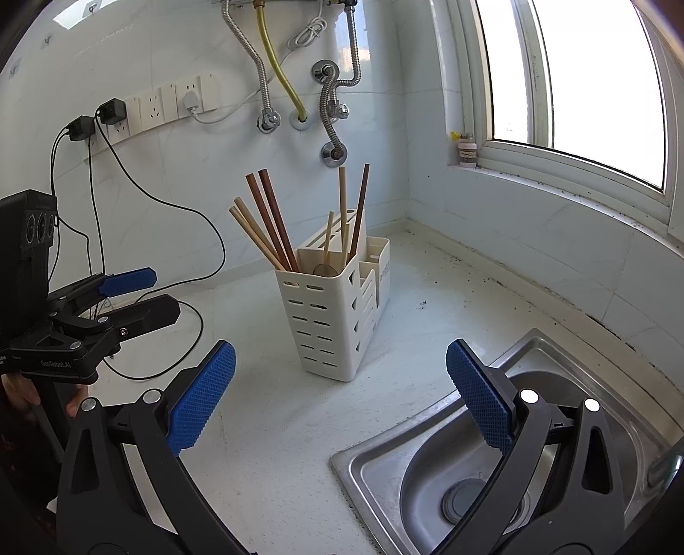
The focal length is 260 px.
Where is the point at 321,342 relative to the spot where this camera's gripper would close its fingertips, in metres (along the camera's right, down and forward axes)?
(-0.024, 0.050, 0.176)

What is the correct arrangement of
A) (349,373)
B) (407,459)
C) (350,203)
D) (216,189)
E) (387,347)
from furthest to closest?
1. (350,203)
2. (216,189)
3. (387,347)
4. (349,373)
5. (407,459)

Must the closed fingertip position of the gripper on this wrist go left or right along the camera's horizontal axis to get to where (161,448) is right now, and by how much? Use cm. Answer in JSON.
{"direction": "left", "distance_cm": 4.6}

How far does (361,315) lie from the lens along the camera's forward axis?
0.332 metres

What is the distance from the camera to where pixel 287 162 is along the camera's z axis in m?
0.552

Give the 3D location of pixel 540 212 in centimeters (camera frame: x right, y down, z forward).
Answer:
(35.9, -10.4, 36.3)

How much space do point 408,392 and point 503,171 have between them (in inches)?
19.19

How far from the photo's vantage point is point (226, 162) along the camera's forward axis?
494 mm

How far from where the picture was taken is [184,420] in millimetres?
61

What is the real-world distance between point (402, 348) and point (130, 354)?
529mm

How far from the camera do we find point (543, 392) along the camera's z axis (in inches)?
11.17

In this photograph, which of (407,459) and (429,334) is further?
(429,334)

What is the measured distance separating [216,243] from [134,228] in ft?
0.690

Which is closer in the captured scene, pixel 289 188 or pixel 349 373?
pixel 349 373

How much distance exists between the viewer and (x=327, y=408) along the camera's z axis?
301mm

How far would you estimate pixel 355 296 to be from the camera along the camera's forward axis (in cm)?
30.4

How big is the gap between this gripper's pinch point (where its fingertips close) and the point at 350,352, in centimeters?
19.4

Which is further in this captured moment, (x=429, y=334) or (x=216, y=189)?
(x=216, y=189)

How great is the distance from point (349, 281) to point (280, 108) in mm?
441

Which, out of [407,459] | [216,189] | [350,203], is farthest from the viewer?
[350,203]

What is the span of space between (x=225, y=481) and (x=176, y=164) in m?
0.570

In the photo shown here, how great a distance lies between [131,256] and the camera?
1.564 ft

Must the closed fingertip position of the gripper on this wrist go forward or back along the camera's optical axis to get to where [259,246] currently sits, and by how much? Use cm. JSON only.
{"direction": "forward", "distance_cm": 13.4}

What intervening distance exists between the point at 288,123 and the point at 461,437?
65.2 centimetres

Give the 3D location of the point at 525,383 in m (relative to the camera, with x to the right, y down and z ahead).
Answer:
(0.280, 0.171, 0.297)

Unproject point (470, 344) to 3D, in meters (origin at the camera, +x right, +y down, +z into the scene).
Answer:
(0.203, 0.116, 0.364)

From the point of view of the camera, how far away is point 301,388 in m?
0.333
